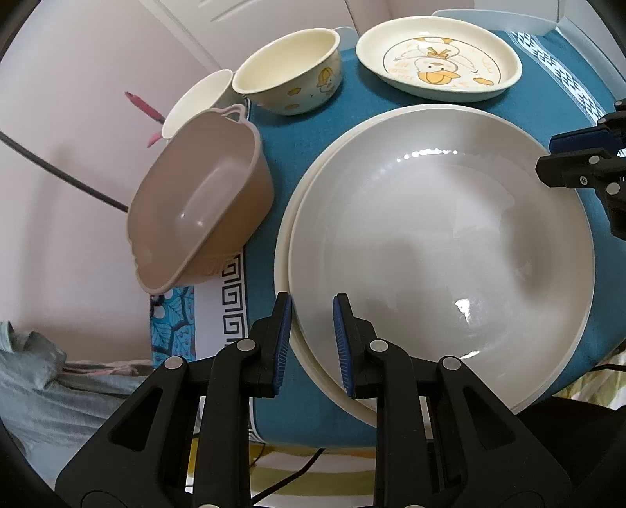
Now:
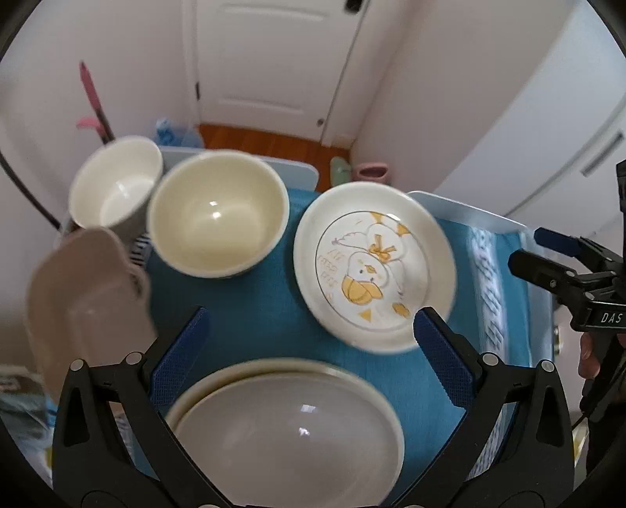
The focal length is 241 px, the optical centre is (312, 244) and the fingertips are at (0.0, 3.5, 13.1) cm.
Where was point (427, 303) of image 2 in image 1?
[502, 73]
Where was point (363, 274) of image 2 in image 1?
[432, 67]
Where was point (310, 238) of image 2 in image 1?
[374, 61]
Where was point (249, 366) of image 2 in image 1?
[363, 124]
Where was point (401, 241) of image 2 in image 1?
[451, 46]
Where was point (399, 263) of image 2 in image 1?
[459, 56]
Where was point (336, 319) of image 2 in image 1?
[429, 92]
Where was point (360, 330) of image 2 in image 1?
[456, 92]
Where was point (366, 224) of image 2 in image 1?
[415, 45]
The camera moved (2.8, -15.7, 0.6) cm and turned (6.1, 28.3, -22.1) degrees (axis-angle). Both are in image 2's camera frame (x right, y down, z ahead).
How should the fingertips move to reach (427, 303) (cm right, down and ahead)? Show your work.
Match in image 1: (502, 73)
Lens distortion: too large to triangulate
Depth ≈ 23.8 cm
Right of the camera ≈ 12.7 cm
Down from the camera ≈ 6.5 cm
Offset = (right, down, depth) - fingertips = (12.7, 6.5, 23.8) - (0.0, 3.5, 13.1) = (12.7, 3.0, 10.7) cm
Would closing now pinch that exact spot? no
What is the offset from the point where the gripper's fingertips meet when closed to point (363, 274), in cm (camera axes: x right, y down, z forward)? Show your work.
Match in image 1: (432, 67)
Lens distortion: too large to triangulate
Depth ≈ 25.2 cm
Right of the camera = (x - centre x) * depth / focal length = (363 - 312) * 25.2 / 241 = 5.3 cm
Down from the camera = (y - centre y) * depth / focal length = (274 - 244) * 25.2 / 241 = 3.1 cm
Offset = (right, down, depth) - fingertips = (5.3, 3.1, 25.2) - (0.0, 3.5, 13.1) = (5.3, -0.4, 12.1) cm
Would closing now pinch that exact spot? no
